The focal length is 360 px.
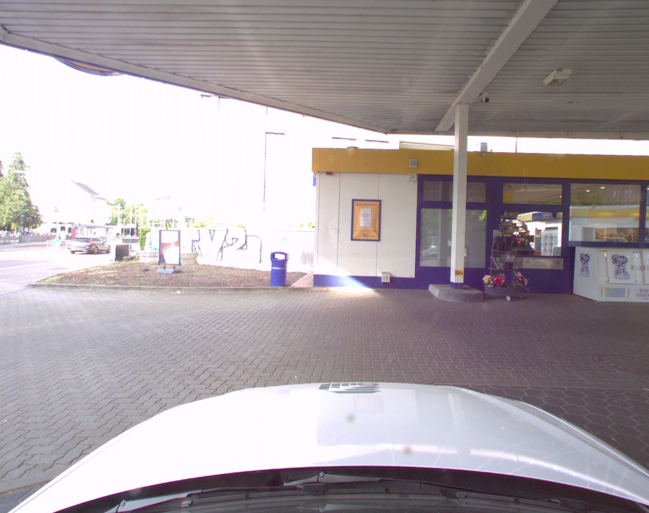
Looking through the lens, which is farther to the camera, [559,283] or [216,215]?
[216,215]

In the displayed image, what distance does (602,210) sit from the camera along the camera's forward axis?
13.5 metres

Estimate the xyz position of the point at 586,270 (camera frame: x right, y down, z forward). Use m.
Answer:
(6.26, 0.31, 8.36)

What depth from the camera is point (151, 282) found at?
10.8 m

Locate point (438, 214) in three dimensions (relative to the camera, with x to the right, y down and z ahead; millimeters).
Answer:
(2945, -1060, 9185)

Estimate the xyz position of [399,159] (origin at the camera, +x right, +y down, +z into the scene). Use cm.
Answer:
(192, -244, 906)

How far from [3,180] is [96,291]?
7518 centimetres

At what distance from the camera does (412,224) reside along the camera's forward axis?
9179 mm

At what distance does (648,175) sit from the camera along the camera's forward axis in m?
8.51

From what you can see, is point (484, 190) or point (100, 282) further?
point (100, 282)

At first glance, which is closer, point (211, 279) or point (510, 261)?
point (510, 261)

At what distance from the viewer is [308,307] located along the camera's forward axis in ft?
24.2

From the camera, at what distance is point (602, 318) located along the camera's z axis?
6.44 metres

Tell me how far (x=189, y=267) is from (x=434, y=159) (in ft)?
39.7

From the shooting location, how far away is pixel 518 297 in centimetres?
827

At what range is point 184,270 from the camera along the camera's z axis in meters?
15.0

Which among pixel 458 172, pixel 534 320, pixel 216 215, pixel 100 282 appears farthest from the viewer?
pixel 216 215

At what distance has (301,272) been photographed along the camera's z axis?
567 inches

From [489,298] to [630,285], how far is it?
319cm

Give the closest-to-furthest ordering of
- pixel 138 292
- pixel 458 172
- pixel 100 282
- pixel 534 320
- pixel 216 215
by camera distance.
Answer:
pixel 534 320 → pixel 458 172 → pixel 138 292 → pixel 100 282 → pixel 216 215

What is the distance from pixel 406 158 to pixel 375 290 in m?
3.38

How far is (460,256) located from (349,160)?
359cm

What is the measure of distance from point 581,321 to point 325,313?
458cm
